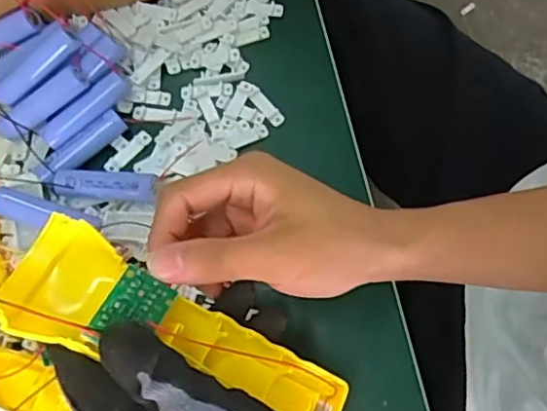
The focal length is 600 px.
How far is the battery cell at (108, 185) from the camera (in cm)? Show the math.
Endpoints: (44, 181), (157, 186)
Real size ~ 7.6 cm
Apparent size = sqrt((157 - 44)**2 + (186 - 181)**2) = 113 px
Depth = focal length * real size / apparent size = 600 * 7.6 / 113 = 40.4 cm
